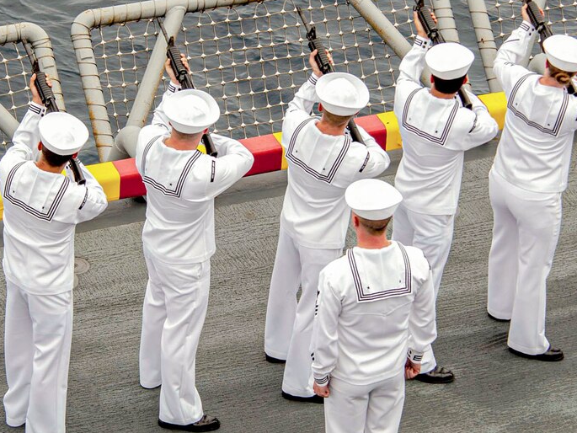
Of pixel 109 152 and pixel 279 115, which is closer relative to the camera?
pixel 109 152

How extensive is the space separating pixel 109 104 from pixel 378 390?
1416cm

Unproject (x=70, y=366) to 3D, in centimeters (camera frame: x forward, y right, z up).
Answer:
(1452, -117, -80)

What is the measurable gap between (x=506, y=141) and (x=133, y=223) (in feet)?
10.8

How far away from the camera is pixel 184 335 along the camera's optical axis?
13437 mm

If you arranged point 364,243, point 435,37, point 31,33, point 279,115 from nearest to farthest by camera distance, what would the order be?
point 364,243
point 435,37
point 31,33
point 279,115

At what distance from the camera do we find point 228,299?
1571 centimetres

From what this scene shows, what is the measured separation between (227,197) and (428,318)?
5935 millimetres

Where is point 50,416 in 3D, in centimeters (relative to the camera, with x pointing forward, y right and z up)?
(1300, -115, -96)

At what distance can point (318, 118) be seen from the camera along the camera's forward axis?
13.5 meters

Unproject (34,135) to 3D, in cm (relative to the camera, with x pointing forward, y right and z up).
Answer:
(1270, -119, 38)

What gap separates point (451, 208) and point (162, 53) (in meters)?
4.02

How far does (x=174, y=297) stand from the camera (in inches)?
523

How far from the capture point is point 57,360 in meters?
12.9

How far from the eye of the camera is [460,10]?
28.6m

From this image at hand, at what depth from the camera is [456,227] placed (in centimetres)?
1713

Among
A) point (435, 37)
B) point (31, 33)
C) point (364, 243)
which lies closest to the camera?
point (364, 243)

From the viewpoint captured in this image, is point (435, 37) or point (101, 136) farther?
point (101, 136)

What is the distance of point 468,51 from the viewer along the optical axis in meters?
13.6

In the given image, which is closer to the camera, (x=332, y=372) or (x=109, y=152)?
(x=332, y=372)

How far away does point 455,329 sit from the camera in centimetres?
1531

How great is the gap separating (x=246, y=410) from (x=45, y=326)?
1.58 m

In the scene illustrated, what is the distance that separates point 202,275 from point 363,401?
1.79m
